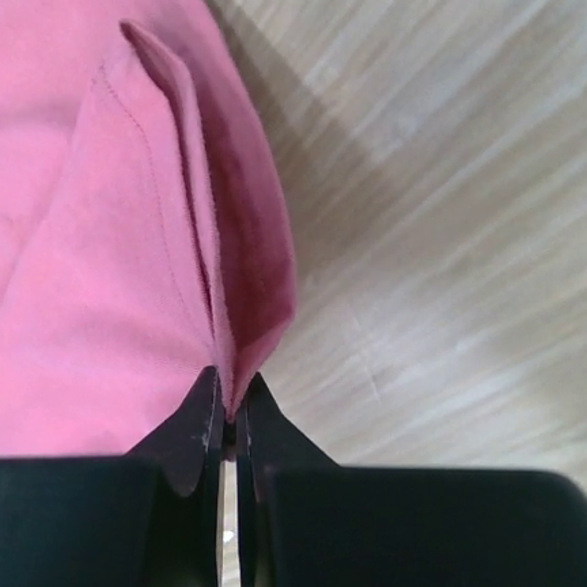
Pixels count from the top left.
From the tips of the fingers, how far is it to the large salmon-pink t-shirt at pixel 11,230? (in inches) The gap between the jaw tips and the large salmon-pink t-shirt at pixel 11,230 is about 7.4 in.
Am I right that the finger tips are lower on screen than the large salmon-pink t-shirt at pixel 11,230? Yes.
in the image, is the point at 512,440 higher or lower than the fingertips In the image, the point at 512,440 appears lower than the fingertips.
